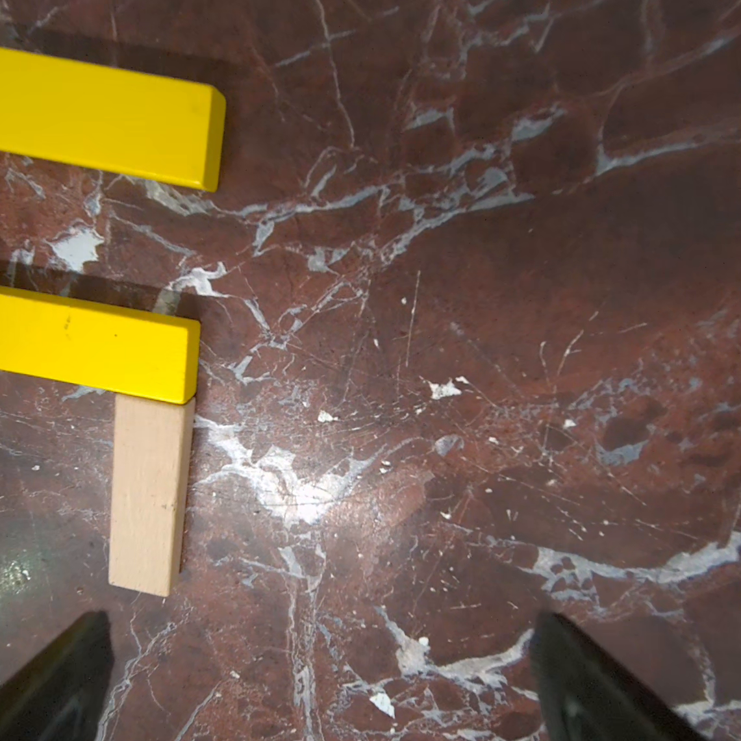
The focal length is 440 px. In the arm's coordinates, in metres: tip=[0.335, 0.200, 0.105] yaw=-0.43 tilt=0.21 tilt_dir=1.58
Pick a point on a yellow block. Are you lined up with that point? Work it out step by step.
Yellow block: at (53, 108)
Where the gripper would land: (345, 440)
Offset right in the picture ≈ -0.101 m
Offset up in the picture ≈ 0.117 m
Picture right, in the arm's axes = (cos(yaw), sin(yaw)) = (cos(-0.43), sin(-0.43)) = (0.909, -0.417)
Picture up, in the arm's axes = (-sin(yaw), cos(yaw)) = (0.417, 0.909)
Move = offset right * picture right + offset up * picture up = -0.101 * (0.909, -0.417) + 0.117 * (0.417, 0.909) = (-0.043, 0.148) m
Goal = tip + move = (0.335, 0.200) + (-0.043, 0.148) = (0.292, 0.348) m
Length of the move = sqrt((-0.043)^2 + 0.148^2) = 0.154 m
Lined up (within 0.02 m)? 0.154 >= 0.02, so no
